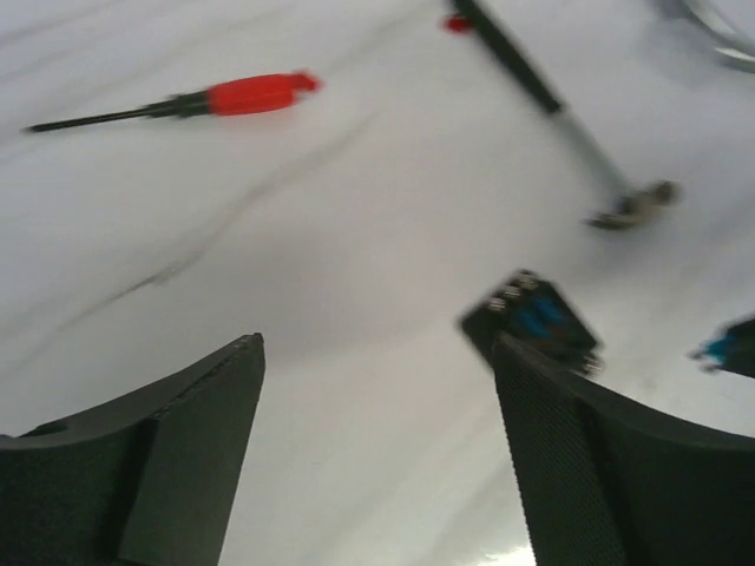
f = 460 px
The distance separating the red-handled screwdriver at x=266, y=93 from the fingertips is 22.0 centimeters.
